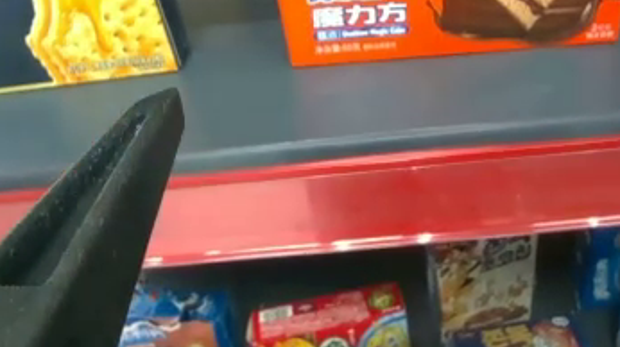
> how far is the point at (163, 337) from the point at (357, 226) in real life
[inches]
15.0
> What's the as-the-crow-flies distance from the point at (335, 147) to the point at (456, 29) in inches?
3.6
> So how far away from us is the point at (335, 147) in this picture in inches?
9.6
